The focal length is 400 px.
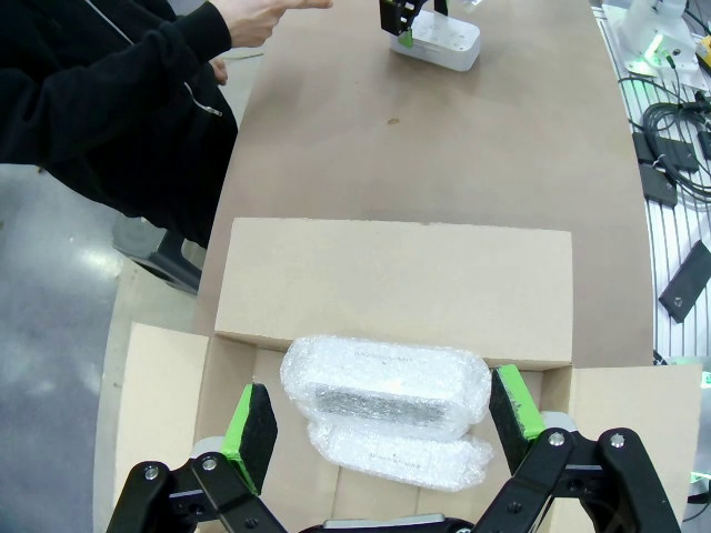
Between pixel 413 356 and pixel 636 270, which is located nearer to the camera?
pixel 413 356

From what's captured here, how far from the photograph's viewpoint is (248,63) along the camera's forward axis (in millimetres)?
1825

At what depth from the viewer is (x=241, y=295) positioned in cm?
38.8

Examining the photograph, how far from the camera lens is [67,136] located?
1.235ft

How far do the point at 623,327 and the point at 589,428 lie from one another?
0.175 m

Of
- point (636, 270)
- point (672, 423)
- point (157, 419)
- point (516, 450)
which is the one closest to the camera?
point (516, 450)

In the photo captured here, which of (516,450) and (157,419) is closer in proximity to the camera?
(516,450)

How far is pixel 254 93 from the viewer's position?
59.9 centimetres

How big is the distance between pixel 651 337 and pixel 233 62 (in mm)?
2123

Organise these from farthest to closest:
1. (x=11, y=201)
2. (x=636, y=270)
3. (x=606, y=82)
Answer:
(x=11, y=201) > (x=606, y=82) > (x=636, y=270)

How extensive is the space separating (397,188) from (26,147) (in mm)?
479

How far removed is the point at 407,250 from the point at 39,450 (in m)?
2.334

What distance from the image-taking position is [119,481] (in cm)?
37.3

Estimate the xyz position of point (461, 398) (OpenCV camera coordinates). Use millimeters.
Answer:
(84, 100, 298)

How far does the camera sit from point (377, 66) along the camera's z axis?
22.38 inches

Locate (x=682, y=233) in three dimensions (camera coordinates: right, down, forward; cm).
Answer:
(58.4, -6.7, 54.3)

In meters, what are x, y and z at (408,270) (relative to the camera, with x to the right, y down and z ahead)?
(0.049, -0.001, 0.361)

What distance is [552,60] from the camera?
518mm

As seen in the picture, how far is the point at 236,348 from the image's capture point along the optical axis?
1.418 ft

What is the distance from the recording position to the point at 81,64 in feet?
1.284

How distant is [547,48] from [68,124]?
694 millimetres

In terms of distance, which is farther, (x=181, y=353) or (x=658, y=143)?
(x=658, y=143)

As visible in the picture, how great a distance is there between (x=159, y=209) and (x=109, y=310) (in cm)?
133.5
